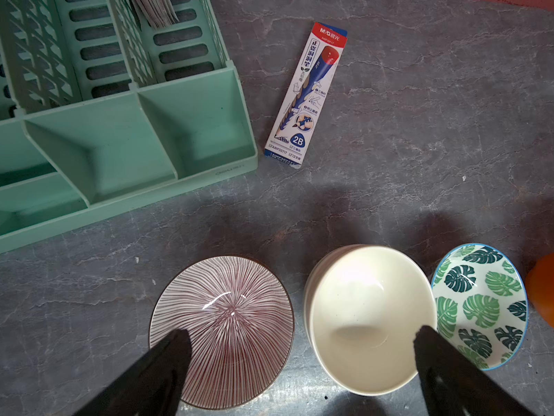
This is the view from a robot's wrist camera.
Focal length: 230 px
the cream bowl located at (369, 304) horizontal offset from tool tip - Right: 0.072 metres
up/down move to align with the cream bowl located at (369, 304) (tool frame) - Down: 0.111 metres
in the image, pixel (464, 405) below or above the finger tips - Below
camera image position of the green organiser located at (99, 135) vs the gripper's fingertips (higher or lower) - Higher
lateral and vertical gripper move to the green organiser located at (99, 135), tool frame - Left: 0.188 metres, up: 0.045 metres
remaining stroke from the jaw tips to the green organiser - 0.160 metres
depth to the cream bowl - 0.248 metres
